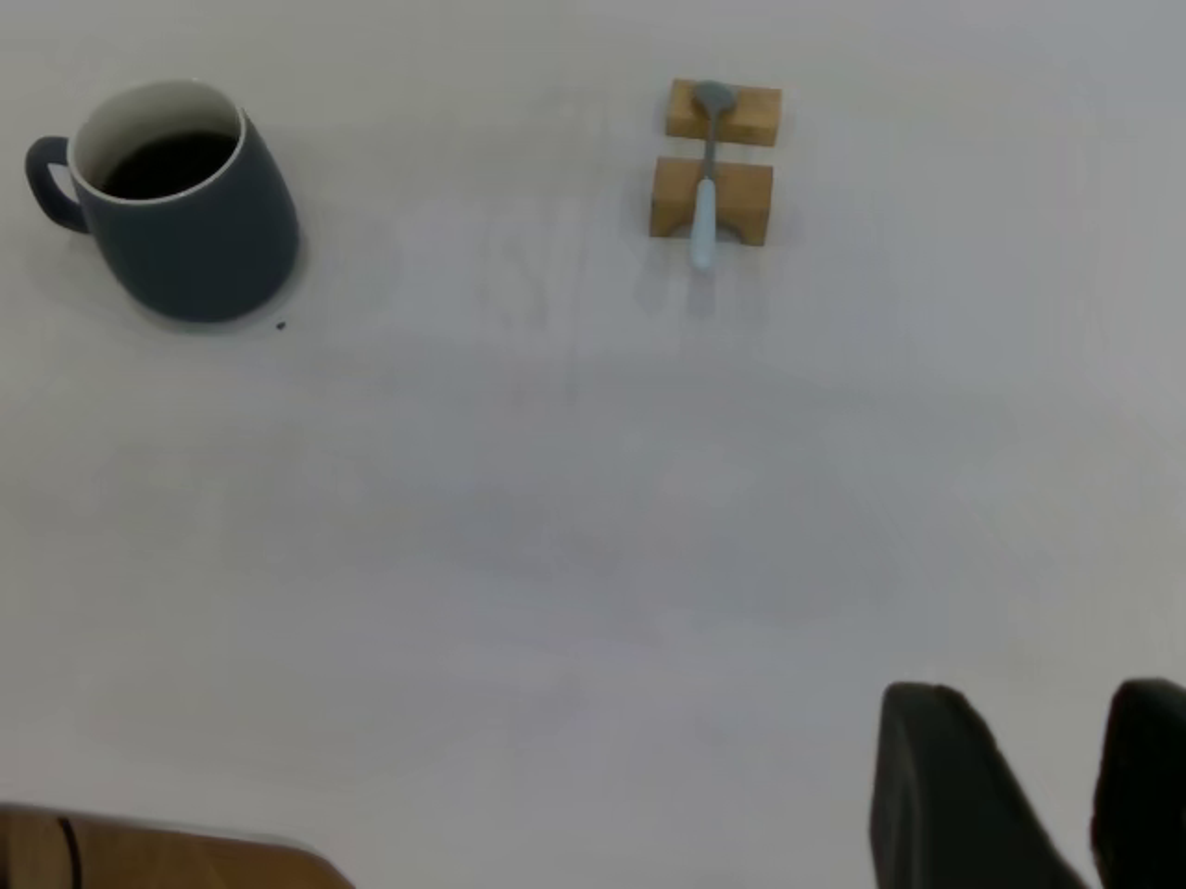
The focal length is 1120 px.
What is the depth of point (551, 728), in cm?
46.0
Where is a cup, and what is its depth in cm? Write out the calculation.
Location: (195, 239)
Endpoints: (100, 251), (270, 154)
Size in the image = √((270 - 100)² + (251 - 154)²) = 196 px
Actual size ≈ 8.9 cm
Distance = focal length · actual size / size in the image = 1120 · 8.9 / 196 = 50.9 cm
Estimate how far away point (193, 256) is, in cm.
51.5
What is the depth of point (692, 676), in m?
0.47
